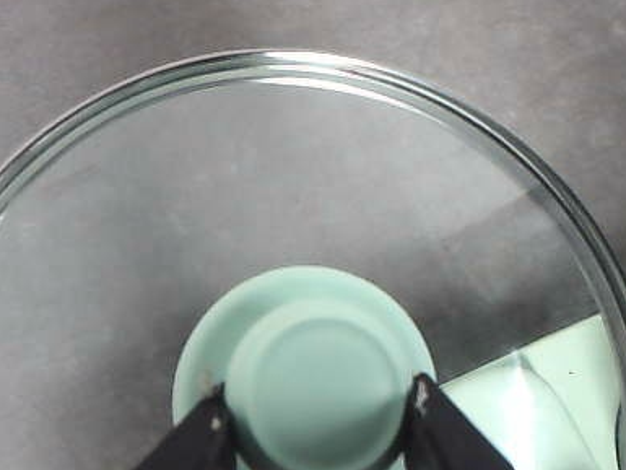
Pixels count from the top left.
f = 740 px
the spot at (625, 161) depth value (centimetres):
44.8
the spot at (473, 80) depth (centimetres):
46.0
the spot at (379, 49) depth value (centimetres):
46.4
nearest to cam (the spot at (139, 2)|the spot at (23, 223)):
spot at (23, 223)
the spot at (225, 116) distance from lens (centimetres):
44.1
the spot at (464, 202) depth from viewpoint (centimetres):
43.9
